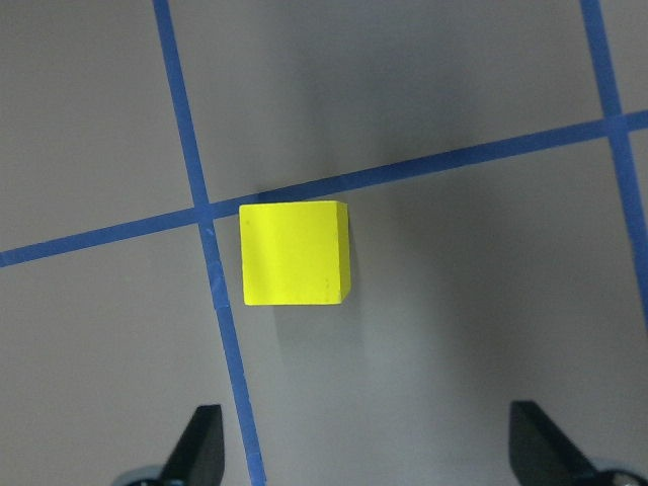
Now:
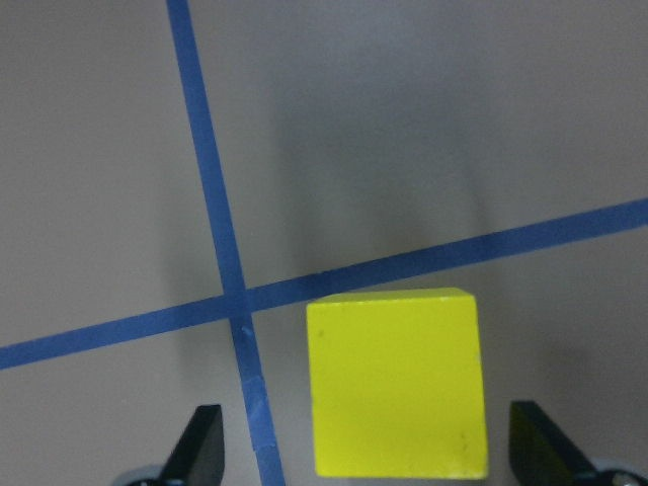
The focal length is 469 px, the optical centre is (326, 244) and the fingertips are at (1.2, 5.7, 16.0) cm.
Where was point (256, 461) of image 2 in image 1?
[216, 316]
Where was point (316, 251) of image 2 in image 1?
[257, 178]
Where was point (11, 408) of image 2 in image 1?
[49, 283]
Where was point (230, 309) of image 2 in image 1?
[198, 217]
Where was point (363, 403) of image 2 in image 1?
[271, 262]
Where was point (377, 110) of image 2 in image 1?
[302, 80]
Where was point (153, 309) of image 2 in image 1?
[145, 217]
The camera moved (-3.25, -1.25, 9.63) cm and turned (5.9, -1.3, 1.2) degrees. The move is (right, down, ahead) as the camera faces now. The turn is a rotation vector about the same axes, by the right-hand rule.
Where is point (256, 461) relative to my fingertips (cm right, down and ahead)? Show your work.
Match in image 1: (216, 316)
Lens distortion: small
With the camera's turn undone = (216, 316) rotated by (-5.9, 1.3, -1.2) degrees = (227, 368)
Shift in y = 368 - 461 = -93 px
Pixels from centre = 368 - 244 = 124 px
Depth = (focal length × move down - pixels from centre × move ahead) / shift = (469 × (-1.25) - 124 × 9.63) / (-93) = (-586.25 - 1194.12) / (-93) = -1780.37 / (-93) = 19.1 cm
Right of the camera = (x - centre x) × depth / focal length = (256 - 326) × 19.1 / 469 = -2.9 cm
Down from the camera = (y - centre y) × depth / focal length = (461 - 244) × 19.1 / 469 = 8.8 cm
Offset = (right, down, depth) - fingertips = (-2.9, 8.8, 19.1) - (1.2, 5.7, 16.0) = (-4.1, 3.1, 3.1) cm
Between the fingers? no
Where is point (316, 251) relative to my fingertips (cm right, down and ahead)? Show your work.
Match in image 1: (257, 178)
Lens distortion: small
With the camera's turn undone = (257, 178) rotated by (-5.9, 1.3, -1.2) degrees = (268, 228)
Shift in x = 268 - 316 = -48 px
Pixels from centre = 268 - 326 = -58 px
Depth = (focal length × move right - pixels from centre × move ahead) / shift = (469 × (-3.25) - (-58) × 9.63) / (-48) = (-1524.25 - (-558.54)) / (-48) = -965.71 / (-48) = 20.1 cm
Right of the camera = (x - centre x) × depth / focal length = (316 - 326) × 20.1 / 469 = -0.4 cm
Down from the camera = (y - centre y) × depth / focal length = (251 - 244) × 20.1 / 469 = 0.3 cm
Offset = (right, down, depth) - fingertips = (-0.4, 0.3, 20.1) - (1.2, 5.7, 16.0) = (-1.6, -5.4, 4.1) cm
Between the fingers? no
